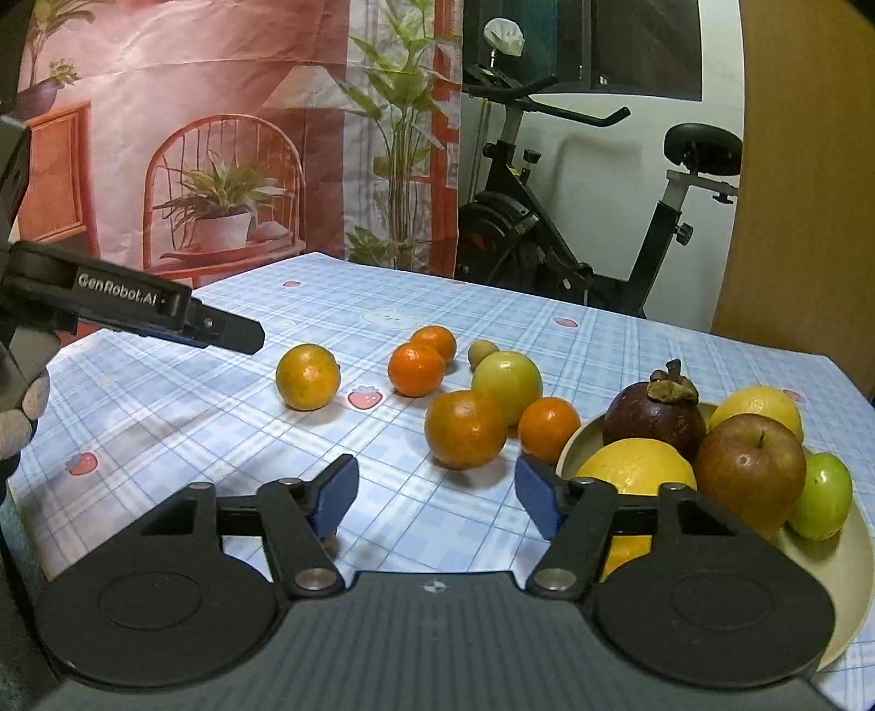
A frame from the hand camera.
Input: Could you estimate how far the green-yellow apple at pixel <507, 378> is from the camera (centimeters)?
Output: 23.8 centimeters.
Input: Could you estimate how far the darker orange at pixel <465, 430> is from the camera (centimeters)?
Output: 19.9 centimeters.
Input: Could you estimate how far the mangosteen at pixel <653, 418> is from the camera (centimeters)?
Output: 17.5 centimeters.
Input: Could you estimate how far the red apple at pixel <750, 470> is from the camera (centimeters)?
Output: 12.9 centimeters.
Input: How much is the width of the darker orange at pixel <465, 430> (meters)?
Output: 0.043 meters.
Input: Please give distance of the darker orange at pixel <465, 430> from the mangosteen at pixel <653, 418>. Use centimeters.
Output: 9.4 centimeters.
